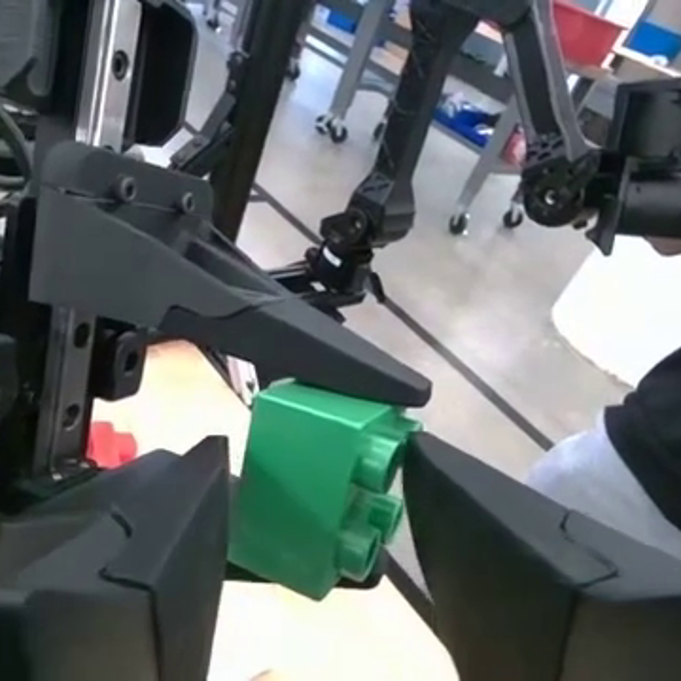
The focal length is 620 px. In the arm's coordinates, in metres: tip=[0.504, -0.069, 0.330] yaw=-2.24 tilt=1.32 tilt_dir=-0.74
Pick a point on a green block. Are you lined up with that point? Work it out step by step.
Green block: pixel (318, 481)
Going straight down, the gripper lands at: (313, 454)
Error right in the picture ≈ 0.000 m
Error up in the picture ≈ -0.008 m
Picture right, in the arm's axes = (cos(yaw), sin(yaw)) = (cos(-2.24), sin(-2.24)) = (-0.620, -0.784)
Picture up, in the arm's axes = (-sin(yaw), cos(yaw)) = (0.784, -0.620)
Move = error right × picture right + error up × picture up = 0.000 × (-0.620, -0.784) + (-0.008) × (0.784, -0.620) = (-0.006, 0.005) m
Goal = tip + move = (0.504, -0.069) + (-0.006, 0.005) = (0.498, -0.064) m
Length of the move = √((-0.006)² + 0.005²) = 0.008 m
Lined up (within 0.02 m)? 0.008 < 0.02, so yes
